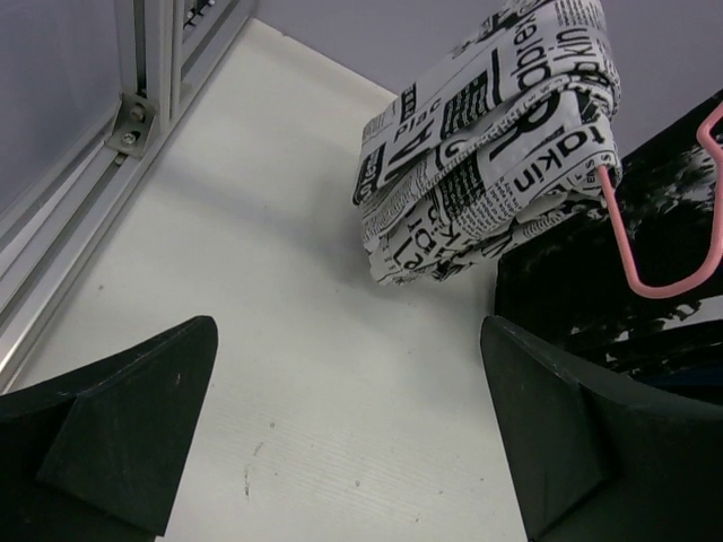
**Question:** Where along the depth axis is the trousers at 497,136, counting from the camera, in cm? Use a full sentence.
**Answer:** From the viewpoint of this photo, the trousers at 497,136 is 29.3 cm away.

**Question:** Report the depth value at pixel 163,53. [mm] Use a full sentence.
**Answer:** Measured from the camera, pixel 163,53 is 358 mm away.

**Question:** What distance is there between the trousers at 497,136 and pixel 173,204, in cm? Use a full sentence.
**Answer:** The distance of the trousers at 497,136 from pixel 173,204 is about 32.2 cm.

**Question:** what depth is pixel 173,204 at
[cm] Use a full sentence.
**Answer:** From the viewpoint of this photo, pixel 173,204 is 44.6 cm away.

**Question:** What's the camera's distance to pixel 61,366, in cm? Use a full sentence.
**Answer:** Along the camera's viewing axis, pixel 61,366 is 34.3 cm out.

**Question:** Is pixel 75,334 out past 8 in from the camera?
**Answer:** Yes.

